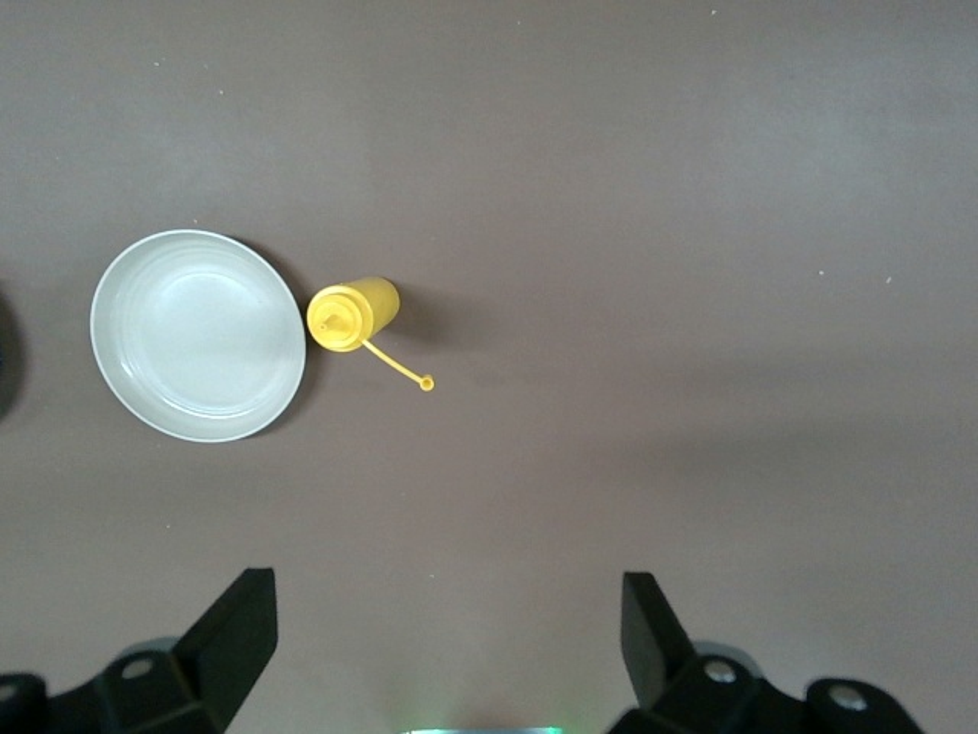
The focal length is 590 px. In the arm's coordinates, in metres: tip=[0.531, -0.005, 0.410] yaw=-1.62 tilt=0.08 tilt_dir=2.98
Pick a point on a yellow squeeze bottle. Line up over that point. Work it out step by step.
Yellow squeeze bottle: at (347, 312)
Where the gripper would land: (480, 349)
Error right in the image ≈ -0.089 m
Error up in the image ≈ 0.051 m
Image right, in the arm's axes = (cos(yaw), sin(yaw)) = (cos(-1.62), sin(-1.62)) = (-0.049, -0.999)
Image up, in the arm's axes = (-sin(yaw), cos(yaw)) = (0.999, -0.049)
Move = error right · image right + error up · image up = -0.089 · (-0.049, -0.999) + 0.051 · (0.999, -0.049) = (0.055, 0.086) m
New position = tip + move = (0.531, -0.005) + (0.055, 0.086) = (0.586, 0.081) m
Distance to move = √(0.055² + 0.086²) = 0.102 m
Lined up already (within 0.02 m)? 0.102 ≥ 0.02, so no
